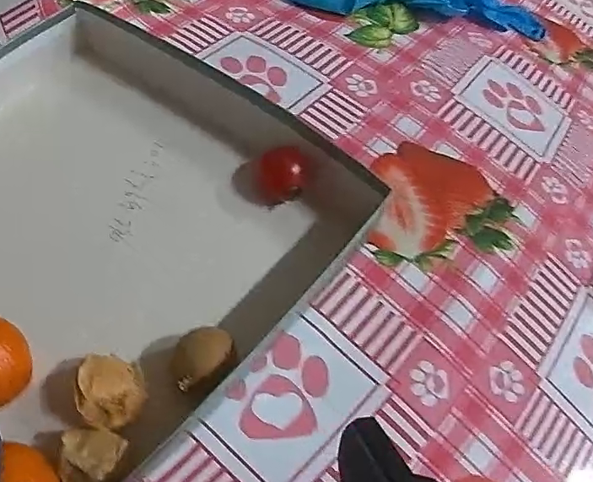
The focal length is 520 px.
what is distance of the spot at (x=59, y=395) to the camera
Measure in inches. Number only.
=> 7.2
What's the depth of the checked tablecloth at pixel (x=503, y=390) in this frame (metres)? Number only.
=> 0.216
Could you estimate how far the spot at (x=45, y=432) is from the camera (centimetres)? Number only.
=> 17.3
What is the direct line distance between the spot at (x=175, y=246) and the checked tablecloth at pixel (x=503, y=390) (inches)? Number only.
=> 6.4
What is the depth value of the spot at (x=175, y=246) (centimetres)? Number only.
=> 22.3
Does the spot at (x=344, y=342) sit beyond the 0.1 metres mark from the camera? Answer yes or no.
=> yes
